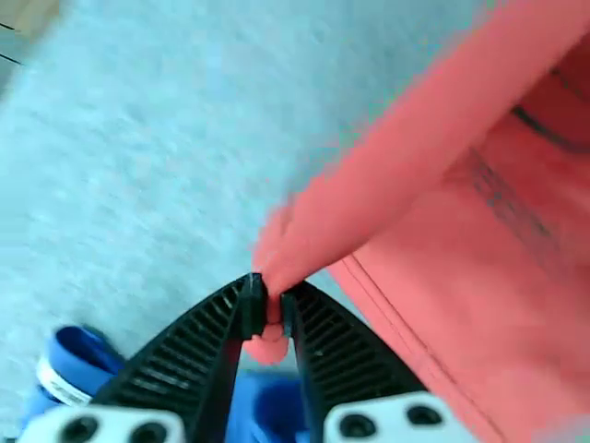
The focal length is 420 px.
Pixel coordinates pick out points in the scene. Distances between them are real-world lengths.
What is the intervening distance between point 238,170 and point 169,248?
2.72 inches

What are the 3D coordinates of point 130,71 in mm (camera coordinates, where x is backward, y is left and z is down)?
(-261, 95, -90)

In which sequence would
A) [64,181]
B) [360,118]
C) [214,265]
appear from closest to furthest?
[360,118]
[214,265]
[64,181]

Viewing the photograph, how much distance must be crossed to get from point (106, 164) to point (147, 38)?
0.084 m

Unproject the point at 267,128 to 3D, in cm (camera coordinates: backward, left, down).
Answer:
(-23.3, 0.9, -4.9)

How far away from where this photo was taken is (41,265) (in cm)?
30.7

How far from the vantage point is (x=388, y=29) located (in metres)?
0.208

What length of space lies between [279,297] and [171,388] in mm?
51

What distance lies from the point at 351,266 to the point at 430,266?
0.131 feet

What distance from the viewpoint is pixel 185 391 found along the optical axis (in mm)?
83

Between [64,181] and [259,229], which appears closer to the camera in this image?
[259,229]

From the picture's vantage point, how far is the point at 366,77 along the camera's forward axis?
0.213 meters

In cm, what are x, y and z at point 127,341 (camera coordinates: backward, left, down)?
(-28.6, 10.6, 8.5)

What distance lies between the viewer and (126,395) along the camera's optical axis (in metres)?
0.082

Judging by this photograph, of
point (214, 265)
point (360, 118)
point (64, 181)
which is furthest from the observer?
point (64, 181)

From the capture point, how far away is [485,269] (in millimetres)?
202

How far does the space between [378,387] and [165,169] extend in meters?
0.209

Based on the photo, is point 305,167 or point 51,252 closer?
point 305,167

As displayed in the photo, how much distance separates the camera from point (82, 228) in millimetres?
289

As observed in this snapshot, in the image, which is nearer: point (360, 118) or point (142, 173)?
point (360, 118)

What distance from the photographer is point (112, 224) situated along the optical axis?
0.914 ft

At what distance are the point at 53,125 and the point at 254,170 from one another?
0.505 feet

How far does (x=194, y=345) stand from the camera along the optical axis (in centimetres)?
9.7
